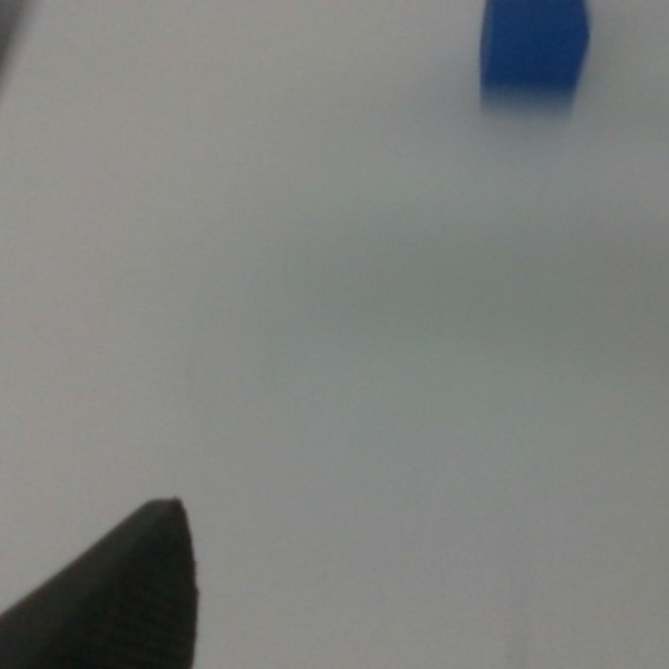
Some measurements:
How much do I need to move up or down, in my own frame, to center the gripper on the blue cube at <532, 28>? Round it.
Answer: You need 2 inches up.
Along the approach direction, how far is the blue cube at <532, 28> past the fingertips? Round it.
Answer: Looks like 14 inches.
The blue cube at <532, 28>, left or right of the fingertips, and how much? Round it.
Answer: From here, 2 inches to the right.
